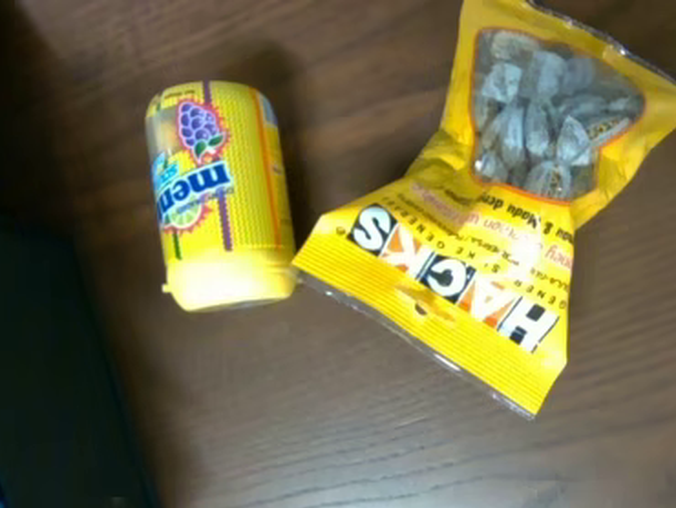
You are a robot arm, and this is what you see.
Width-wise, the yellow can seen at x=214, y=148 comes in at 5.3 centimetres.
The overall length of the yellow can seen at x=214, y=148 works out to 9.2 centimetres.
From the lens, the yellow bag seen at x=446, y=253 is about 22.4 centimetres away.
